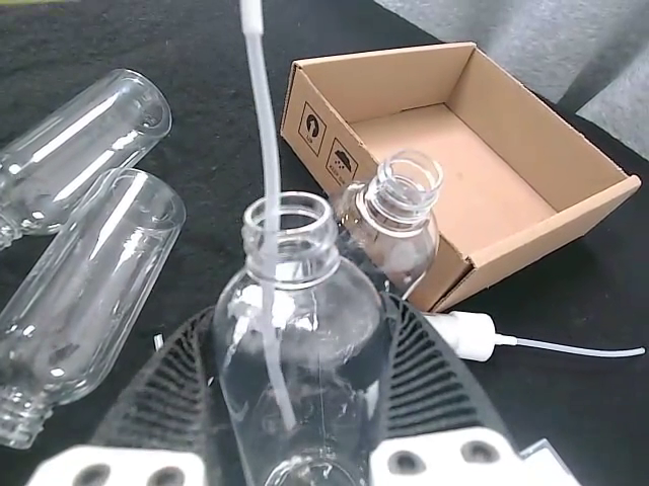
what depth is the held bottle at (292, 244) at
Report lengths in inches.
Roughly 4.0 inches.

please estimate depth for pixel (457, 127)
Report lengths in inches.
Approximately 13.4 inches.

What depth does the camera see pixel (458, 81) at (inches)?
13.6 inches from the camera.

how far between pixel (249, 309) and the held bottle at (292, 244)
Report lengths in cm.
Close to 1.9 centimetres.

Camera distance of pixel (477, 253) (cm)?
Somewhere near 19.8 centimetres.

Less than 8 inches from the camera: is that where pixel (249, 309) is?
Yes.

